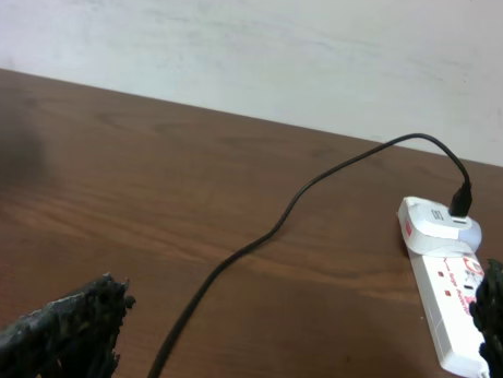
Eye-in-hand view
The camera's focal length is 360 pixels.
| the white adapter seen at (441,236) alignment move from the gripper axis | 14 centimeters right, 11 centimeters down. |
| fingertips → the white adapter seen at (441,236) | 27 centimeters. |
